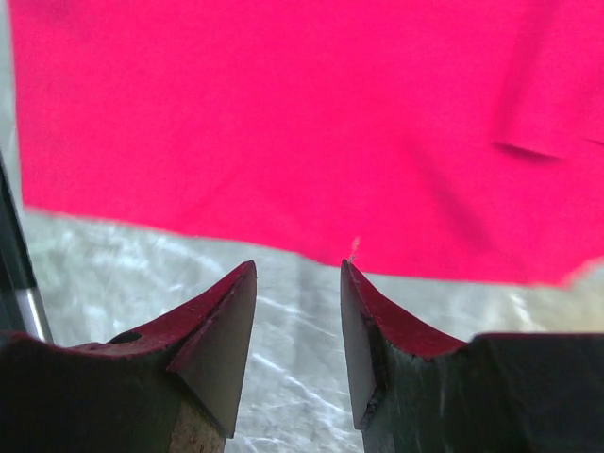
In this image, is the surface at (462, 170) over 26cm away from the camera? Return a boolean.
false

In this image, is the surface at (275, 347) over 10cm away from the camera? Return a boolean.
true

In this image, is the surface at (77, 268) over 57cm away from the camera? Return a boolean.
false

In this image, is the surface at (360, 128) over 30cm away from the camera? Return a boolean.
false

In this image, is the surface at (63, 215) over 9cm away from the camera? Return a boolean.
true

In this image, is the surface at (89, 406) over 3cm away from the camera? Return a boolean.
true

